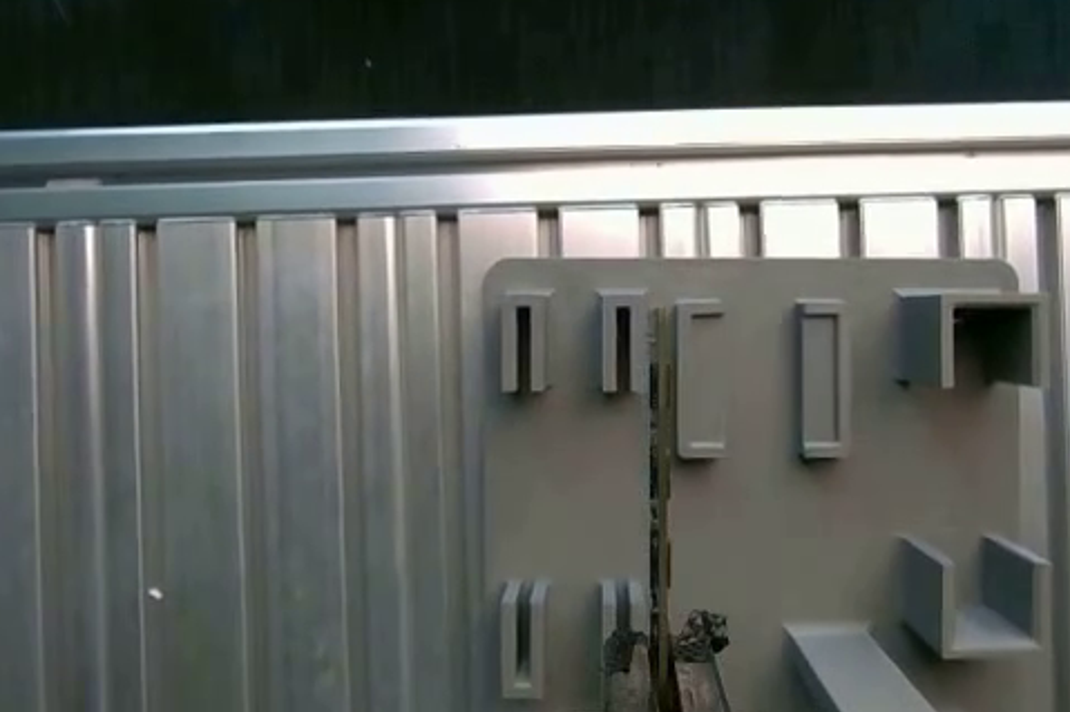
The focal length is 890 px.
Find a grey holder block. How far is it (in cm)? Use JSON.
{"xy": [1001, 623], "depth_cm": 31.8}
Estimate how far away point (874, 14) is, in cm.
118.3
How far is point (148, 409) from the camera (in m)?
0.34
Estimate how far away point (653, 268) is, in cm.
34.1
